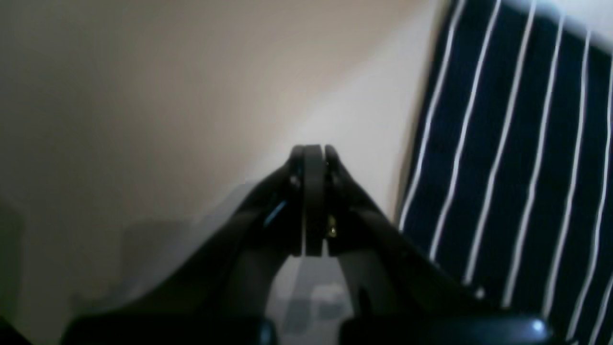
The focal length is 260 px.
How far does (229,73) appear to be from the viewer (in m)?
0.206

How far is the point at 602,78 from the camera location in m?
0.187

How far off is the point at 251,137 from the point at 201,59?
0.080 m

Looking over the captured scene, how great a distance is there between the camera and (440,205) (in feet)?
0.580

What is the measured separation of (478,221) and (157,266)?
222 millimetres

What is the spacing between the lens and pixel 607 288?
0.543 ft

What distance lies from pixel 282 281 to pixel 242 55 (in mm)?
175

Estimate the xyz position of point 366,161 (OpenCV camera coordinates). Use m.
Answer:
(0.039, -0.010, 0.186)

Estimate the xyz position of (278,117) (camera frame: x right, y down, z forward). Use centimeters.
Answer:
(-2.5, -4.4, 19.7)

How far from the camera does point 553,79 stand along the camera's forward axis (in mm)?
189

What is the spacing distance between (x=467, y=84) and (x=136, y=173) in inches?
10.05

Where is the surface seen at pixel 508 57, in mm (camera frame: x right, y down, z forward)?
(149, -89, 194)

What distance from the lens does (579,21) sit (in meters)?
0.196

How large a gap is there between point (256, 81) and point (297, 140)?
0.192 feet

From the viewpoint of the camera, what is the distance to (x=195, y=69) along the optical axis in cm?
20.8

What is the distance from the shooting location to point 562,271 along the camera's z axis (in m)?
0.169

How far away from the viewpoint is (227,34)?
0.698 feet

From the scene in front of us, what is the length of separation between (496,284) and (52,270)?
0.309 metres
